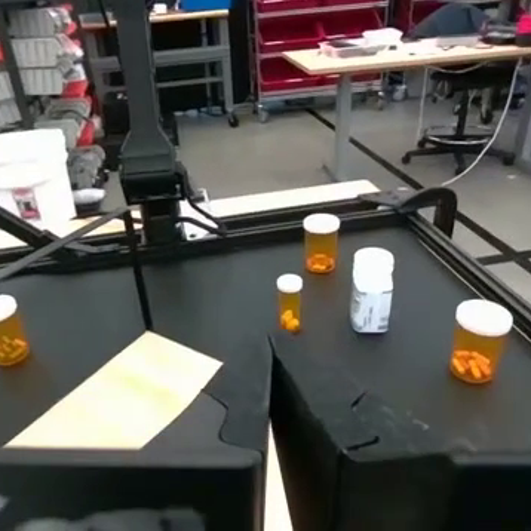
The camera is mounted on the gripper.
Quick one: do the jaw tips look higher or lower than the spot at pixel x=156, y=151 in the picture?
lower
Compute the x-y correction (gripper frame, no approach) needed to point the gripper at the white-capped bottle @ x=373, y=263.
14.5 centimetres to the right and 11.4 centimetres down
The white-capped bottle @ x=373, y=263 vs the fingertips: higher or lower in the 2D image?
higher
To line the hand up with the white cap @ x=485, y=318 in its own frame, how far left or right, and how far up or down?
22.5 centimetres to the right and 13.7 centimetres down
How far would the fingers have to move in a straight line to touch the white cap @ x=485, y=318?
around 38.8 centimetres
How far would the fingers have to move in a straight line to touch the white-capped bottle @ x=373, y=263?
around 40.9 centimetres
